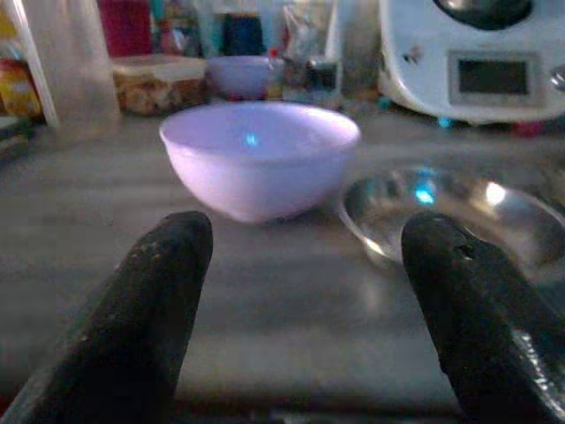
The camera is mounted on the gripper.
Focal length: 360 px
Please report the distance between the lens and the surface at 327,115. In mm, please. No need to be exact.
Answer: approximately 317 mm
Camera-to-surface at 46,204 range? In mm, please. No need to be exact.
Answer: approximately 319 mm
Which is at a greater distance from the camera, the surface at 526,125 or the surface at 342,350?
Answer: the surface at 526,125
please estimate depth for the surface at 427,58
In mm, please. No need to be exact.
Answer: approximately 515 mm
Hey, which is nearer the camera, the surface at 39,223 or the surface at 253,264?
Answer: the surface at 253,264
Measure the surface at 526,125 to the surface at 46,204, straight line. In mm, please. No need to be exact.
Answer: approximately 588 mm
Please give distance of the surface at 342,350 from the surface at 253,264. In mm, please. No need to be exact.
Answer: approximately 87 mm
